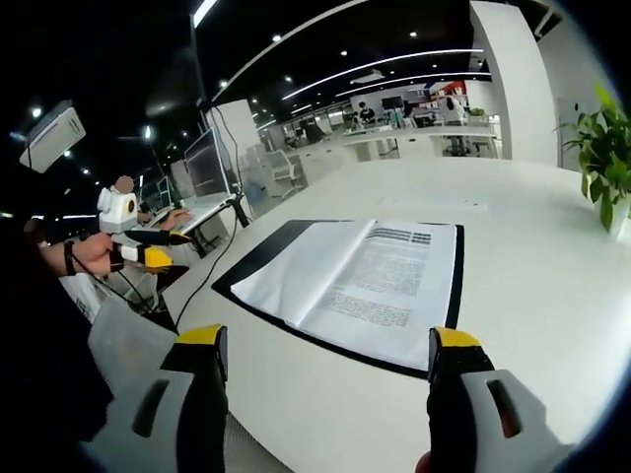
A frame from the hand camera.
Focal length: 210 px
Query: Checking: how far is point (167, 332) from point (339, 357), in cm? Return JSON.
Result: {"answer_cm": 35.2}
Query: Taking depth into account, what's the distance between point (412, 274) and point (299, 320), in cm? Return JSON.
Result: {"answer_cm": 17.8}
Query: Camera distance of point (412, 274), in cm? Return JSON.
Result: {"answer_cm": 28.8}
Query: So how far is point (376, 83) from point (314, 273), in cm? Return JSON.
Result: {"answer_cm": 598.2}
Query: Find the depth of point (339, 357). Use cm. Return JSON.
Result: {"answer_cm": 21.8}
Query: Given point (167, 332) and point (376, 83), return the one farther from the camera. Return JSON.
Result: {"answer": "point (376, 83)"}
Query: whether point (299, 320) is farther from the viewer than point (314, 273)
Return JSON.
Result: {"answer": false}
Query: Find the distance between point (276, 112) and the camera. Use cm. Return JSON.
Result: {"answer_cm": 436.5}
